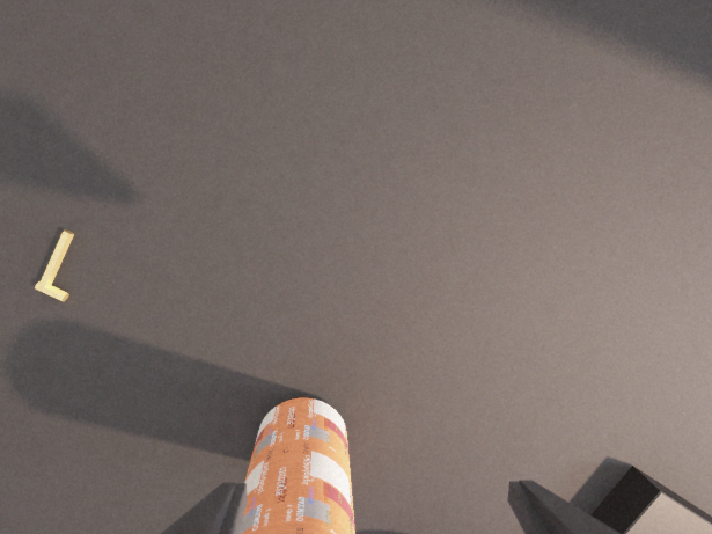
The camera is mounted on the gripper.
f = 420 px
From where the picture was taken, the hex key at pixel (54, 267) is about 22.2 cm away.
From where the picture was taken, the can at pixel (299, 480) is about 17.8 cm away.
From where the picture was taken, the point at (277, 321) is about 24.1 cm away.
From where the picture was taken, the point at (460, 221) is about 23.7 cm away.
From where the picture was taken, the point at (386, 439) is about 26.1 cm away.
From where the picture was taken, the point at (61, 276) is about 22.8 cm away.
